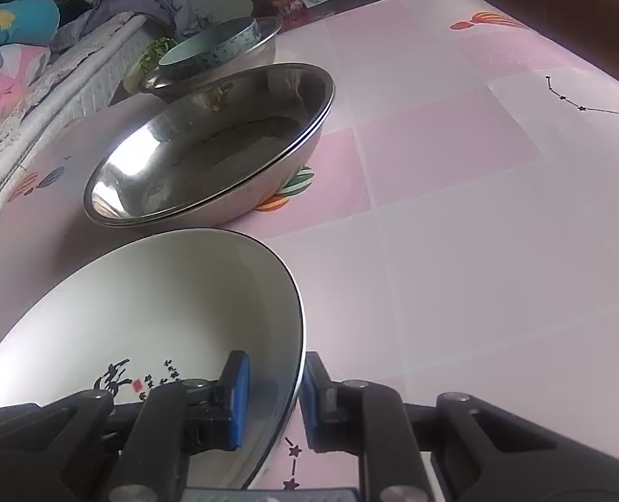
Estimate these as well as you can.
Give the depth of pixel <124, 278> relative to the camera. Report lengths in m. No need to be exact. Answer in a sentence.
The depth of pixel <124, 278> is 0.21 meters.

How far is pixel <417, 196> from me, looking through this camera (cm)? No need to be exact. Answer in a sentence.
Seen from the camera, pixel <417, 196> lies at a depth of 25 centimeters.

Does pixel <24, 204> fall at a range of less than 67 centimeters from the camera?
Yes.

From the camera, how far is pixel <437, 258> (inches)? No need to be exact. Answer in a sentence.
Measured from the camera, pixel <437, 258> is 8 inches away.

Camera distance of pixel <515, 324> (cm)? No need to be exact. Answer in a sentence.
Pixel <515, 324> lies at roughly 17 centimeters from the camera.

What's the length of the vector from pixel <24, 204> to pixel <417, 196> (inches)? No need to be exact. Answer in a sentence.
A straight line from pixel <24, 204> to pixel <417, 196> would be 18 inches long.

